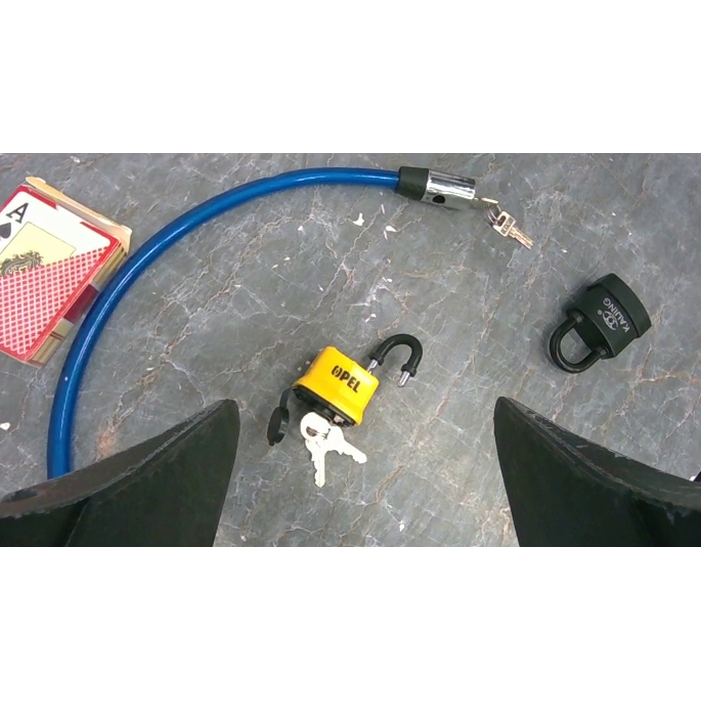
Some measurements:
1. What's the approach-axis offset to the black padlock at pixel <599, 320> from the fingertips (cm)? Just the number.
16.1
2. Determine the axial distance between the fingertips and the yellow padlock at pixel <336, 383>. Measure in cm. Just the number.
8.6
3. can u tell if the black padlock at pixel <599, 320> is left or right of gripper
right
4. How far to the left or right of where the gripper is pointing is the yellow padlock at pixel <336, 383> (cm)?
1.9 to the left
